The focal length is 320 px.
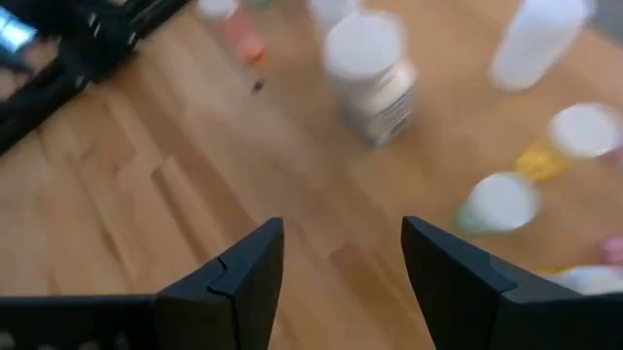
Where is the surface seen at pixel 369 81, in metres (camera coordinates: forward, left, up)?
(0.158, -0.026, 0.047)

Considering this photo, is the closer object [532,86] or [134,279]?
[532,86]

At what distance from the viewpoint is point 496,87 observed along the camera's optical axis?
221mm

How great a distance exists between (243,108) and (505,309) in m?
0.424

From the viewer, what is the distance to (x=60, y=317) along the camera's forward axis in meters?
0.035

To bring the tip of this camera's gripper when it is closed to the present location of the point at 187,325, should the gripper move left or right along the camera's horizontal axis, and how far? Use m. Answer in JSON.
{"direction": "left", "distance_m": 0.028}

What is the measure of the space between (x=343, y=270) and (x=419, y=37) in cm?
24.7

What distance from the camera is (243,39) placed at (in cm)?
25.7

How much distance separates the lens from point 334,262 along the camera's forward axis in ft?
1.176

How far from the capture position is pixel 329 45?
16.2 centimetres

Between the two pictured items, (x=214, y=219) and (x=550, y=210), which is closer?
(x=550, y=210)

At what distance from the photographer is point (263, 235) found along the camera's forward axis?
87 mm

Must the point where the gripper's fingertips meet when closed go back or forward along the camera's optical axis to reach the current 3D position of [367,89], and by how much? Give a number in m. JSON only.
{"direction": "forward", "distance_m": 0.055}

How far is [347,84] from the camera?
6.41 inches

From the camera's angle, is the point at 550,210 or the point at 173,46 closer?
the point at 550,210

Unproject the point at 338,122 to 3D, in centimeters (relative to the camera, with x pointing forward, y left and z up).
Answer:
(24.1, -1.6, 4.0)

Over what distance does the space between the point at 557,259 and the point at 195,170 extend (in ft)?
1.312

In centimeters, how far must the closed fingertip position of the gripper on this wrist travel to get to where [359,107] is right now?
8.9

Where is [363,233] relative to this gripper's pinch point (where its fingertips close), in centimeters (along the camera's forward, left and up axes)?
(25.1, -4.2, -4.9)

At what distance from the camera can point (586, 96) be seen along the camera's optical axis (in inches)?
8.11

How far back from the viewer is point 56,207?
466 millimetres

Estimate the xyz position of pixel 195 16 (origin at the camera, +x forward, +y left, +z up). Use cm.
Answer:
(51.0, 20.0, 26.0)

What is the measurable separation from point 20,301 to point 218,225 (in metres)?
0.383

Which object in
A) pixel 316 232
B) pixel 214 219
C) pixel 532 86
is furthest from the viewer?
pixel 214 219

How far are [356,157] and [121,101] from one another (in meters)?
0.444

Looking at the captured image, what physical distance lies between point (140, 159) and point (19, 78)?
328 millimetres

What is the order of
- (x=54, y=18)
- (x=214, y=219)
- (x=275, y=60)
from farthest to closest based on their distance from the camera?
(x=54, y=18)
(x=214, y=219)
(x=275, y=60)
